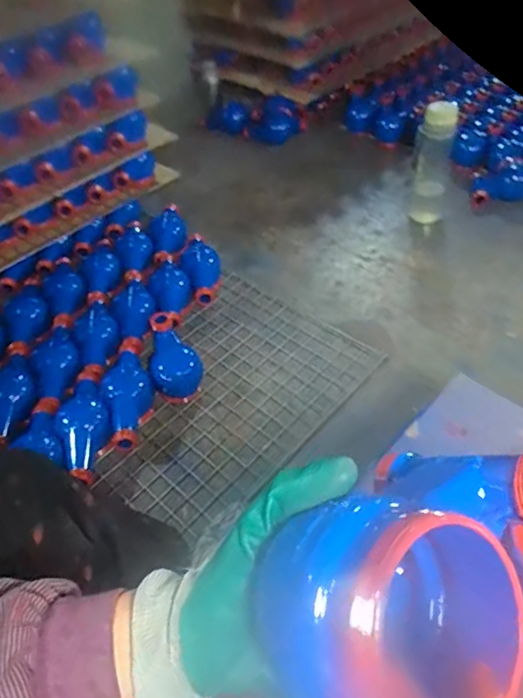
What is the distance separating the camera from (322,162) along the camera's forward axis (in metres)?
1.598

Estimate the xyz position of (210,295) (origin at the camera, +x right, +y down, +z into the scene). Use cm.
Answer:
(-10.6, -11.1, 113.3)

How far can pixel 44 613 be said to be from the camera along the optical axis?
28.8cm

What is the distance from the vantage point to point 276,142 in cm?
158.2

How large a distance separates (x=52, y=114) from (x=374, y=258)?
75.1 centimetres

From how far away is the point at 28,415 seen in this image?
38.54 inches

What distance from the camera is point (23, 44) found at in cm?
101.3

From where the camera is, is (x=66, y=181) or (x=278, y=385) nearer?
(x=278, y=385)

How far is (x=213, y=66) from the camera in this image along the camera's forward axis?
66.39 inches

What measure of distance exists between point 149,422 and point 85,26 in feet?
2.488

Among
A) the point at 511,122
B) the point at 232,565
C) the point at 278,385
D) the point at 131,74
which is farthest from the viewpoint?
the point at 511,122

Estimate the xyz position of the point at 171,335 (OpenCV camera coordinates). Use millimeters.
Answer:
(-169, -25, 1027)

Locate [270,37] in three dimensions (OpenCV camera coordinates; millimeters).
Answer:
(24, -848, 1491)

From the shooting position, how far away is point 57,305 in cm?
111.3

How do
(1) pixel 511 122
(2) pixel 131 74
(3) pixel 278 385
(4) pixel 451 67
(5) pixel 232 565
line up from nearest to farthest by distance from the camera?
(5) pixel 232 565, (3) pixel 278 385, (2) pixel 131 74, (1) pixel 511 122, (4) pixel 451 67

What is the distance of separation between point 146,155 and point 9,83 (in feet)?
1.105

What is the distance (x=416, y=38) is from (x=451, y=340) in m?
1.252

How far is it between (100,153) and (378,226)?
67.3 cm

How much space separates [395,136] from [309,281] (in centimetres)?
63.7

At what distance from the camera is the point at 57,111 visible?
3.615 feet

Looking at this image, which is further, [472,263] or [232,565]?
[472,263]

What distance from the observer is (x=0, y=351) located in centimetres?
108.7

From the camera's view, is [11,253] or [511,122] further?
[511,122]
